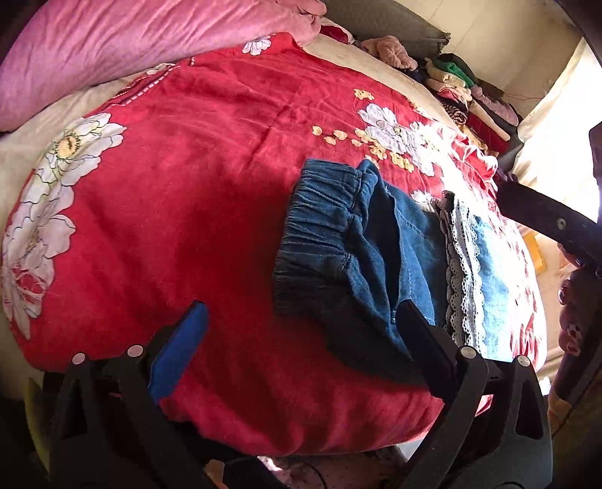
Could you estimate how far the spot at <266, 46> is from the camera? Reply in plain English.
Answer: From the viewpoint of this photo, the spot at <266, 46> is 39.2 centimeters away.
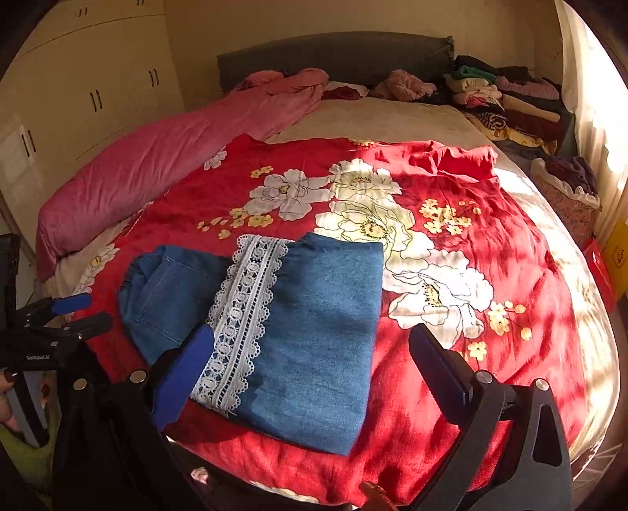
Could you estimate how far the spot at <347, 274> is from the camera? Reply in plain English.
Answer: From the viewpoint of this photo, the spot at <347, 274> is 25.6 centimeters away.
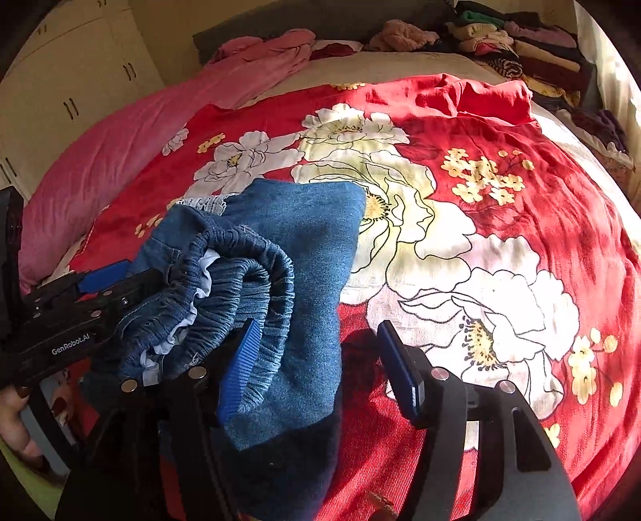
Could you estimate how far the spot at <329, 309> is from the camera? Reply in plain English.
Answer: From the viewpoint of this photo, the spot at <329, 309> is 11.6 centimeters away.
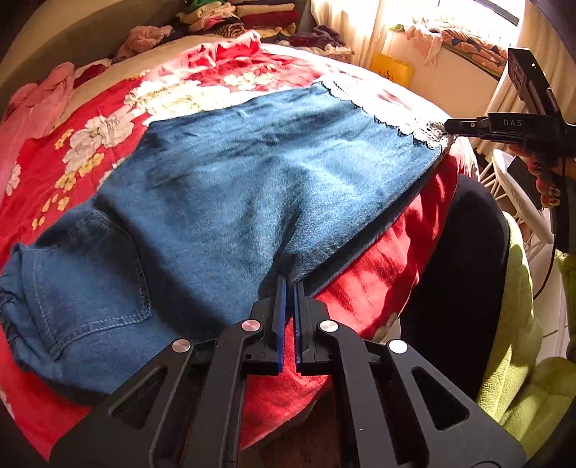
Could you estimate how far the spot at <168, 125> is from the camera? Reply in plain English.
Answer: From the viewpoint of this photo, the spot at <168, 125> is 19.7 centimeters away.
